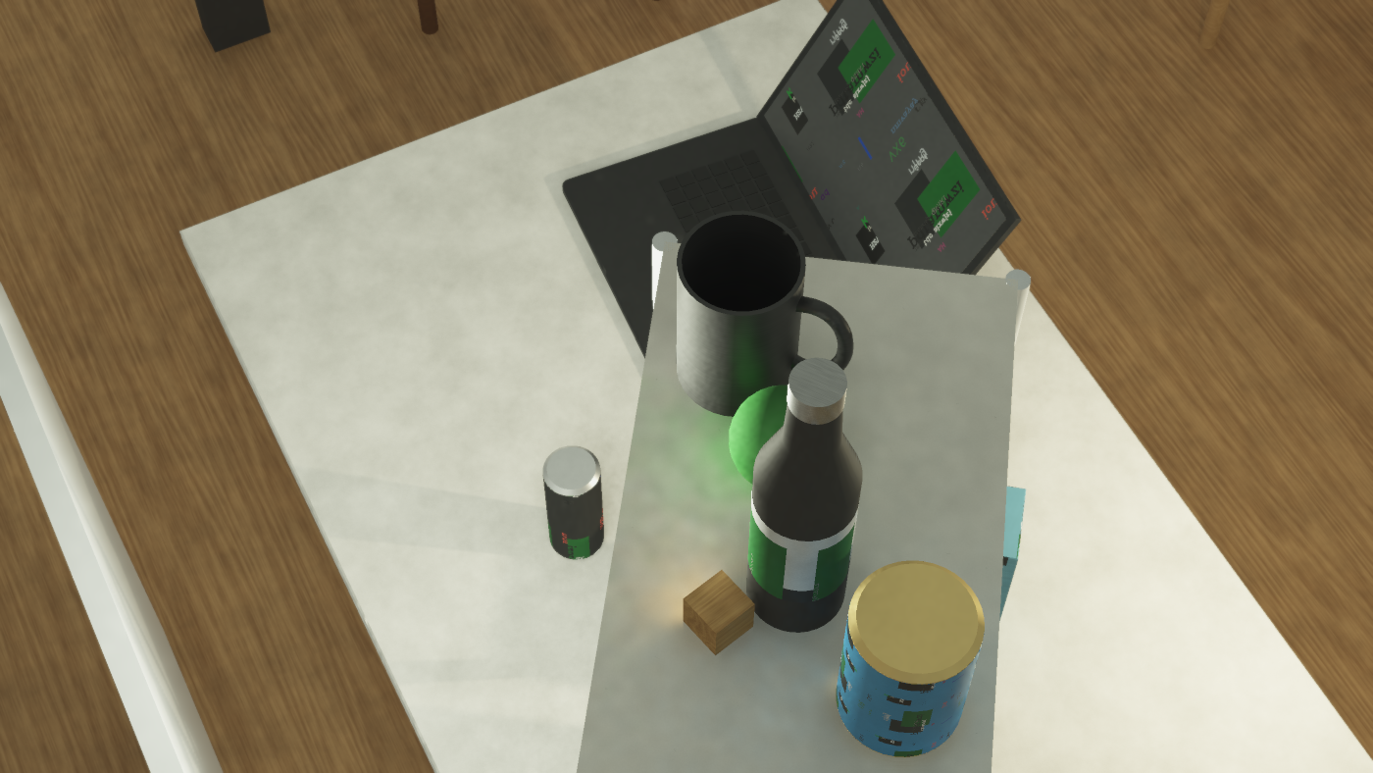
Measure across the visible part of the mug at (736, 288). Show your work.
Actual size: about 11.4 cm
Endpoints: (707, 217), (777, 385)
Apparent size = sqrt((777 - 707)^2 + (385 - 217)^2) = 182 px
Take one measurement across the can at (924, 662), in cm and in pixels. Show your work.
Actual size: about 7.1 cm
Endpoints: (843, 646), (973, 672)
Apparent size = sqrt((973 - 843)^2 + (672 - 646)^2) = 133 px
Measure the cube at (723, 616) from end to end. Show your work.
Actual size: about 3.8 cm
Endpoints: (697, 587), (740, 636)
Apparent size = sqrt((740 - 697)^2 + (636 - 587)^2) = 65 px
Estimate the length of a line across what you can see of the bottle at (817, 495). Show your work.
Actual size: about 5.8 cm
Endpoints: (752, 491), (859, 498)
Apparent size = sqrt((859 - 752)^2 + (498 - 491)^2) = 107 px
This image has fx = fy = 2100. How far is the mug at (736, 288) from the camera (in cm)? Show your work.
Distance = focal length * actual size / apparent size = 2100 * 11.4 / 182 = 131.5 cm
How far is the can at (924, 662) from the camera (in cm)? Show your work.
Distance = focal length * actual size / apparent size = 2100 * 7.1 / 133 = 112.1 cm
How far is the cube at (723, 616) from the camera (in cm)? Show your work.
Distance = focal length * actual size / apparent size = 2100 * 3.8 / 65 = 122.8 cm
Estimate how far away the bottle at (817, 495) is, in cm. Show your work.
Distance = focal length * actual size / apparent size = 2100 * 5.8 / 107 = 113.8 cm
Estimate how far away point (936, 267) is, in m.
2.086
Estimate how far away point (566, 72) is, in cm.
341.5
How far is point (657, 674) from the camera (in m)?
1.239
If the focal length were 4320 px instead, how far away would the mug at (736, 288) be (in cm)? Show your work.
Distance = focal length * actual size / apparent size = 4320 * 11.4 / 182 = 270.6 cm
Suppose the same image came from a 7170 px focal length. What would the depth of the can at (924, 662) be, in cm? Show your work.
Distance = focal length * actual size / apparent size = 7170 * 7.1 / 133 = 382.8 cm
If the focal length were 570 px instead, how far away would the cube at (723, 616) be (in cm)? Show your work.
Distance = focal length * actual size / apparent size = 570 * 3.8 / 65 = 33.3 cm
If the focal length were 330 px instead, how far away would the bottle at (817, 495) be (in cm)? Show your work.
Distance = focal length * actual size / apparent size = 330 * 5.8 / 107 = 17.9 cm
